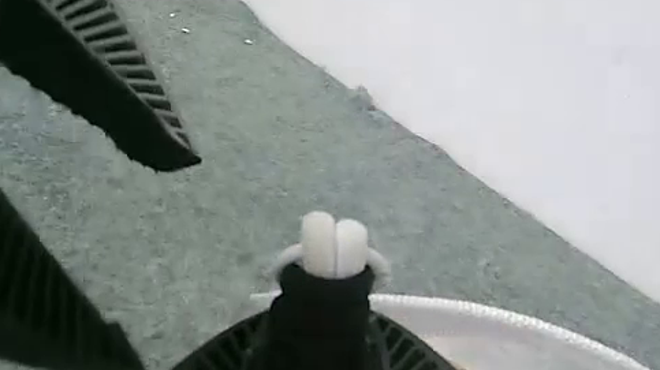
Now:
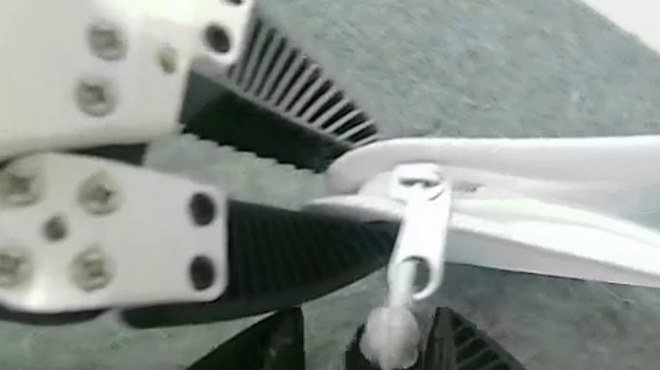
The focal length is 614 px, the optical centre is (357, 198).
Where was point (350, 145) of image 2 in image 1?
moved
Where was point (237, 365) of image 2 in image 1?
on the gripper
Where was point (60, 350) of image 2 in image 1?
out of view
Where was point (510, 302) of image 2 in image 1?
out of view
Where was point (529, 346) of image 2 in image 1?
out of view
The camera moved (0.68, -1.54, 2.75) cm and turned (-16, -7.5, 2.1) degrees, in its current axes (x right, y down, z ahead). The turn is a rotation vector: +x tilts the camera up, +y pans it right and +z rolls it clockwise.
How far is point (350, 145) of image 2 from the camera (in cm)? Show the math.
In image 1: it moved, so can't triangulate
Depth by eye ~ 15.7 cm
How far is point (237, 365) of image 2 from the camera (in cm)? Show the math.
In image 1: it moves with the camera, so can't triangulate
Depth by eye ~ 10.9 cm
